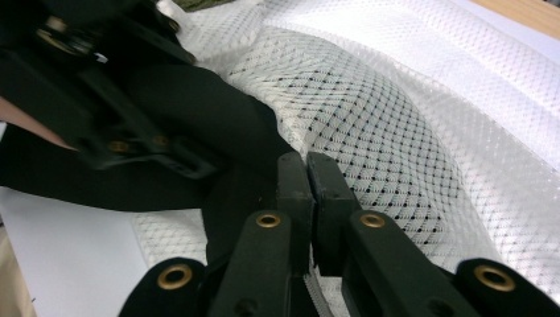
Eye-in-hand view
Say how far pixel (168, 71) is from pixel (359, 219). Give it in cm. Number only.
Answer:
13.5
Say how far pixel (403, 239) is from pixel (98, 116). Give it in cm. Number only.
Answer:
13.5
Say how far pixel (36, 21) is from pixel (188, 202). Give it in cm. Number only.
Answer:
12.9
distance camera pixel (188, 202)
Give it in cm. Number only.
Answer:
20.2
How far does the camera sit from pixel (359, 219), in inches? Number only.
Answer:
2.8
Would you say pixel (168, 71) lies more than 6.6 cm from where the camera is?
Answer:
Yes.
